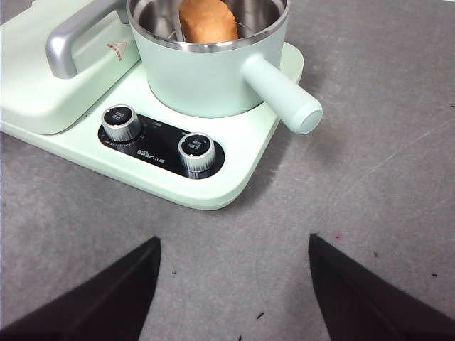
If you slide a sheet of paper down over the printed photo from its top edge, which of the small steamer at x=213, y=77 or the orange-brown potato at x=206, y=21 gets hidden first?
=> the orange-brown potato
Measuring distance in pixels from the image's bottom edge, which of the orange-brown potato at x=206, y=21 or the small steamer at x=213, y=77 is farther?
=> the orange-brown potato
